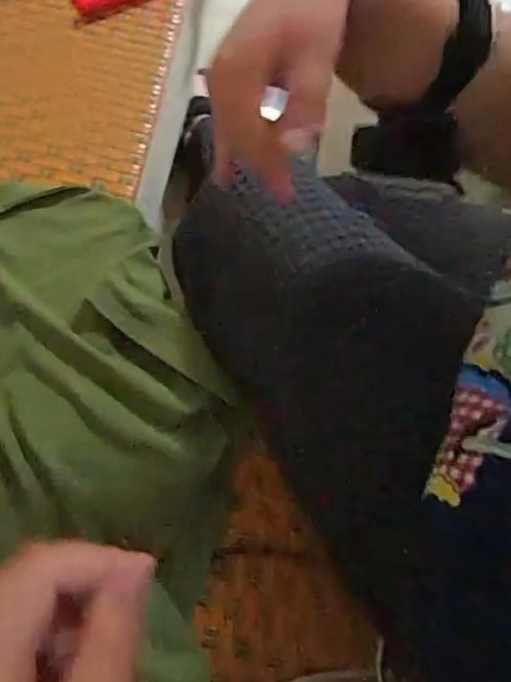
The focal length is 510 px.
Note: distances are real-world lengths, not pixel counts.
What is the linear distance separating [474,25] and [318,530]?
0.424 metres

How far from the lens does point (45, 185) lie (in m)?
0.547

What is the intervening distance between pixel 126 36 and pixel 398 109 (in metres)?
0.452

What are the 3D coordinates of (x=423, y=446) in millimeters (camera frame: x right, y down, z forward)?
(147, 97, 562)

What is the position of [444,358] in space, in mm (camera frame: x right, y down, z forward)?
(173, 13, 578)

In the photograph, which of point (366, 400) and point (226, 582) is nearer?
point (226, 582)

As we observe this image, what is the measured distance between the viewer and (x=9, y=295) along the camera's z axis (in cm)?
50.0

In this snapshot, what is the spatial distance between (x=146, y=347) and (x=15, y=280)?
0.160 metres

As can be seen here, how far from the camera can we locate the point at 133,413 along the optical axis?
0.527 m

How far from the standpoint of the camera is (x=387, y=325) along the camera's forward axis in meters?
0.590

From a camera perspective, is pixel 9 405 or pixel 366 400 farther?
pixel 366 400

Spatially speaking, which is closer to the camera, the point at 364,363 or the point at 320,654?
the point at 320,654

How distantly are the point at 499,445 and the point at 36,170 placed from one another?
0.520 meters

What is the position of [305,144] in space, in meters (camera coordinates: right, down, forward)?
(0.022, -0.105, 0.278)

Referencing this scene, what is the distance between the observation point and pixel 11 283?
50.3cm

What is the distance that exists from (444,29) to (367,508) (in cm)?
40.4

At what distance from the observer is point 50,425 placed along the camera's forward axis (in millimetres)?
500

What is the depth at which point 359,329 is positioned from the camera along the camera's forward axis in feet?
1.932

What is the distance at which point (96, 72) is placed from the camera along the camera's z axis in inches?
23.80

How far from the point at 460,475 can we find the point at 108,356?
0.359m

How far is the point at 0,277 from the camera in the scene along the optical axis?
19.68 inches
